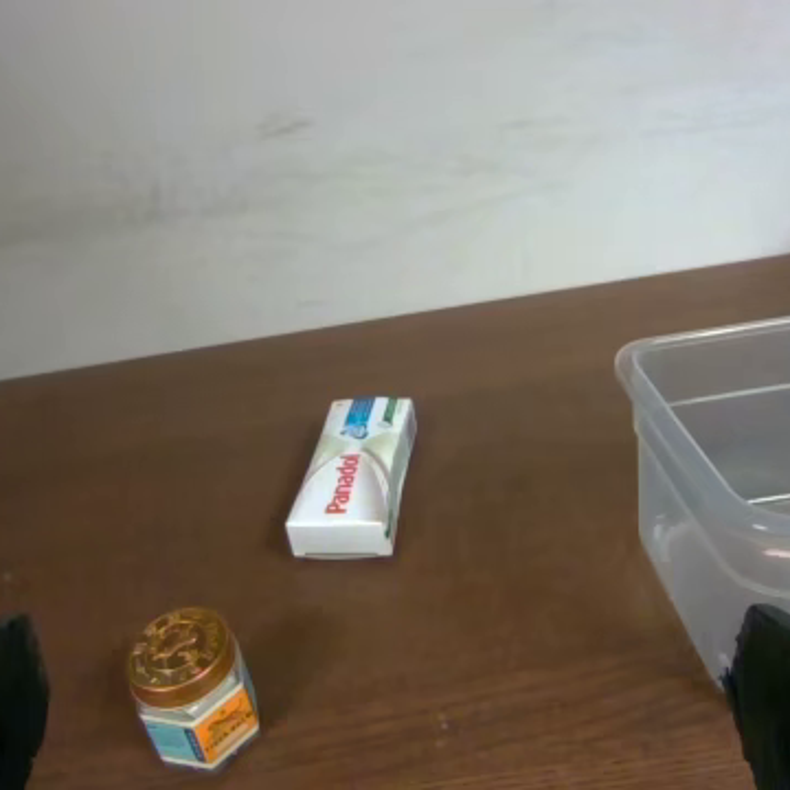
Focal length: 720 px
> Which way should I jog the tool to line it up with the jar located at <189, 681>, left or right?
Easy: left.
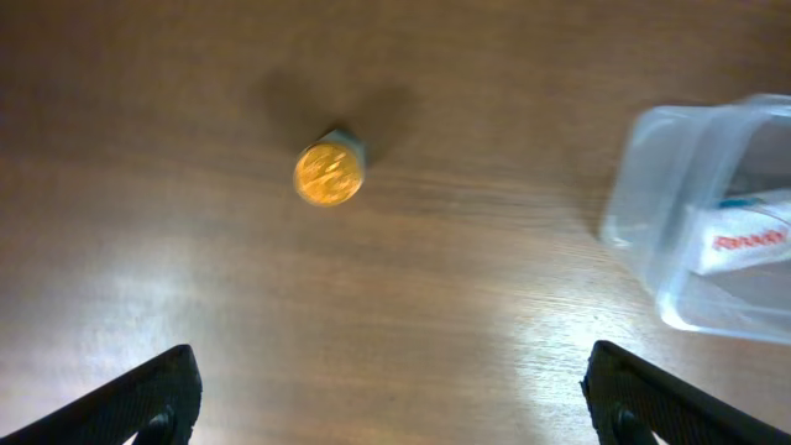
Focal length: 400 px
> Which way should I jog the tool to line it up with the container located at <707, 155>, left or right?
Easy: right.
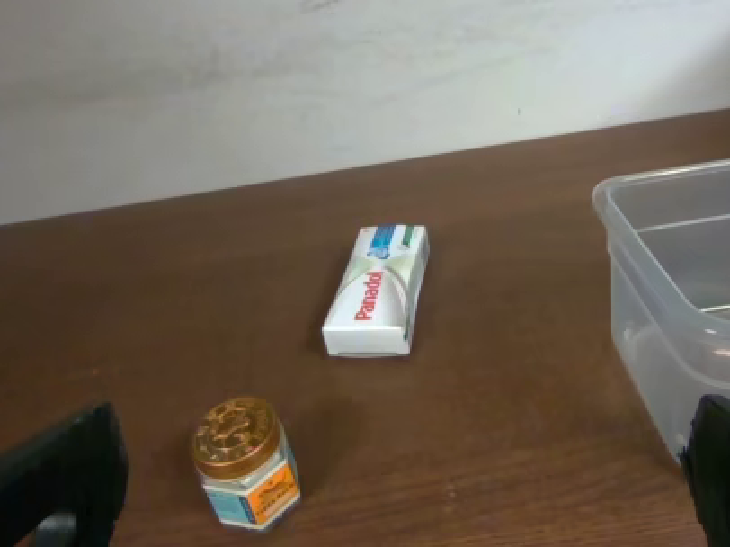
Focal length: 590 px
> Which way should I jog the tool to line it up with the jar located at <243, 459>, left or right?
Easy: left.
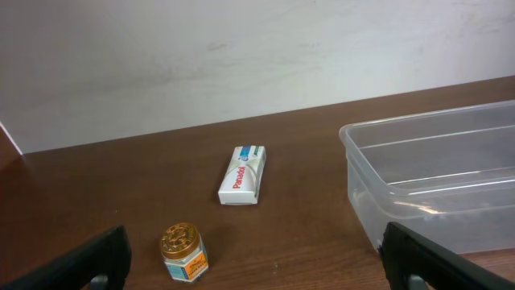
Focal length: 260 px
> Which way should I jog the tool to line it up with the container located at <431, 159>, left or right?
Easy: right.
